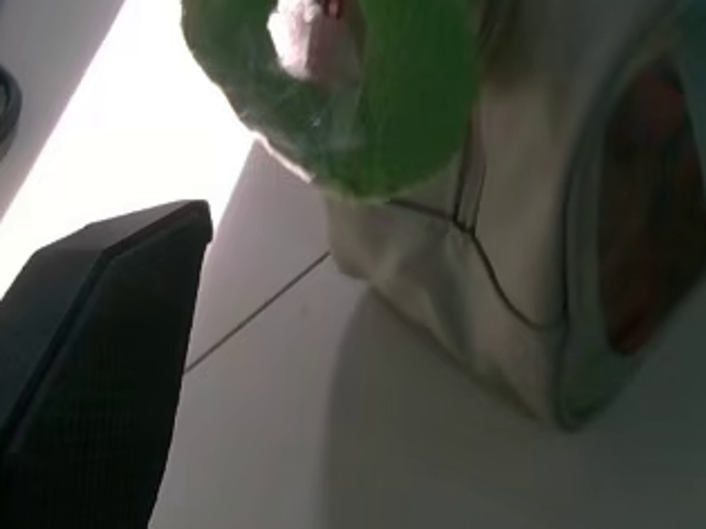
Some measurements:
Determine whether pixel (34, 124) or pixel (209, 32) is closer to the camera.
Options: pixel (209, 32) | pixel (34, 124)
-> pixel (209, 32)
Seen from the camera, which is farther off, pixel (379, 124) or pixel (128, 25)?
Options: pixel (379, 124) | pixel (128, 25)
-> pixel (128, 25)
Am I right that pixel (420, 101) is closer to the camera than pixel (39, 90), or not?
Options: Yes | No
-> Yes
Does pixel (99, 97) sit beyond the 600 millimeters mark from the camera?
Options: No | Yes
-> No
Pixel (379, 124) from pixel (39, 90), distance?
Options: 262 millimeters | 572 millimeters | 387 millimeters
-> 262 millimeters
